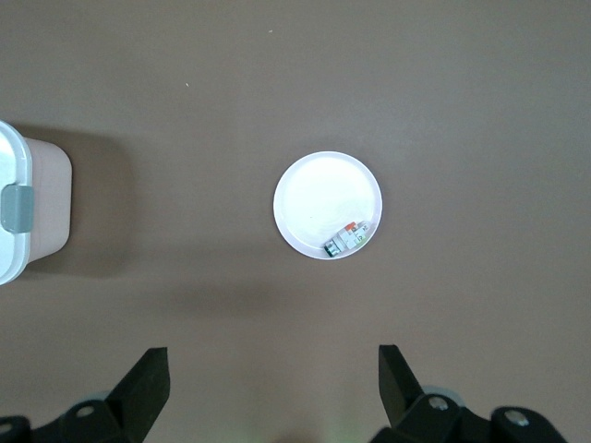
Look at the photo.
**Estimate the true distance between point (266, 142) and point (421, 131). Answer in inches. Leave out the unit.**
10.4

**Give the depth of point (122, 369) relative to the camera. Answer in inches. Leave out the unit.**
26.3

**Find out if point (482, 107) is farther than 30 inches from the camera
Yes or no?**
No.

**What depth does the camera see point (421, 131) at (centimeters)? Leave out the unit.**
60.4

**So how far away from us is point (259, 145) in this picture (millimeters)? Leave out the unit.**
616

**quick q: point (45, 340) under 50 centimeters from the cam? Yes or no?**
No.

